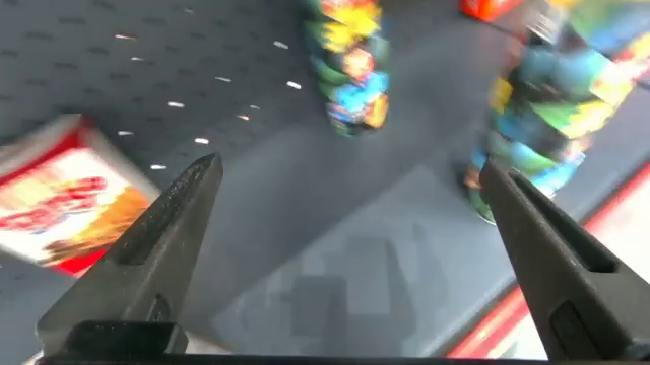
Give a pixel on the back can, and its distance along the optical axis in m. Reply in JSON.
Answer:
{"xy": [349, 61], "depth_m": 0.299}

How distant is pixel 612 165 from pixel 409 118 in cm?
20.0

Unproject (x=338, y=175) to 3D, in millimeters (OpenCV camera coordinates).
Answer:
(11, -12, 363)

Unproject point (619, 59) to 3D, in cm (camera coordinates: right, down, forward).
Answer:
(13.3, -5.9, 15.2)

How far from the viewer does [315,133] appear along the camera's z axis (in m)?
0.40

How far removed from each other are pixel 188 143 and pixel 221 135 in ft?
0.12

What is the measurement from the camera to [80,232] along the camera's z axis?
0.909 ft

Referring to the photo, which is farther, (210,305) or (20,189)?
(210,305)

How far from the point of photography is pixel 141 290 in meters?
0.07

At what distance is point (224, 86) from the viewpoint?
0.33 m

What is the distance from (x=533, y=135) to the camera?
0.663 ft

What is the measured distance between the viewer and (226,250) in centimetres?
33.9

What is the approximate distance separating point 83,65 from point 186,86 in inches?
3.13

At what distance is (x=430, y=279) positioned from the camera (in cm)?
28.4

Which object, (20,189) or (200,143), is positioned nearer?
(20,189)

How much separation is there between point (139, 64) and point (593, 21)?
0.30 metres

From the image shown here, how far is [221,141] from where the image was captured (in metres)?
0.37

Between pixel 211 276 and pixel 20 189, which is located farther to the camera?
pixel 211 276
